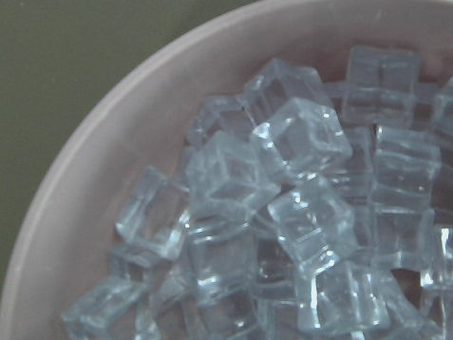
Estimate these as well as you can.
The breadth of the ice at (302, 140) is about 3.0 centimeters.
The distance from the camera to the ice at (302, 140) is 14.7 centimeters.
